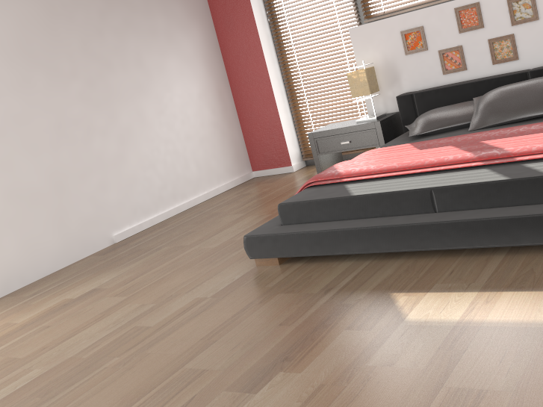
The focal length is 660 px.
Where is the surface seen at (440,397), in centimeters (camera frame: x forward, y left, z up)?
(194, -49, -57)

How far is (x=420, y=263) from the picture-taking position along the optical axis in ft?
10.0

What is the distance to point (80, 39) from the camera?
5.22 metres

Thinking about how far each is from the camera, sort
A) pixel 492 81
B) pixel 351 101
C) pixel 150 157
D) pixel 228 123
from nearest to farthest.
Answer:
pixel 492 81 → pixel 150 157 → pixel 351 101 → pixel 228 123

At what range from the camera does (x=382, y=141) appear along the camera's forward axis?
5254 mm

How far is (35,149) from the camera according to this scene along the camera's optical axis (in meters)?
4.84

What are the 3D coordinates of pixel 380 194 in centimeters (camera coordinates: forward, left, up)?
(329, -55, 4)

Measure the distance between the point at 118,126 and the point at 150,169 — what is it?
1.54ft

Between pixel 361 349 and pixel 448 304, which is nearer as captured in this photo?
pixel 361 349

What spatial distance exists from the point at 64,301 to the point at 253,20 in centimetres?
335

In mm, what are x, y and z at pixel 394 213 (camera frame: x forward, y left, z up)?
(3269, -613, -48)

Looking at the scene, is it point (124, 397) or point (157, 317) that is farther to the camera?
point (157, 317)

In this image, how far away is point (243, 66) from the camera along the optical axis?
6.45 m

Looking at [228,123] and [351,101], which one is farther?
[228,123]

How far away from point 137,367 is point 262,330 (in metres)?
0.53

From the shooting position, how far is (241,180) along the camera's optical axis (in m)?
6.62

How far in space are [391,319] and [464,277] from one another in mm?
429

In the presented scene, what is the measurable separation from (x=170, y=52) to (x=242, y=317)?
362cm

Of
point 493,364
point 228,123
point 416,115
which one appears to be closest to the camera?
point 493,364

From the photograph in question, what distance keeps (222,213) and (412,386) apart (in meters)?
3.51

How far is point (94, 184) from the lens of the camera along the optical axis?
5.23 metres

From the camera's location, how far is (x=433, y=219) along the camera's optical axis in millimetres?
3039

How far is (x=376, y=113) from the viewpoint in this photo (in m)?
5.70
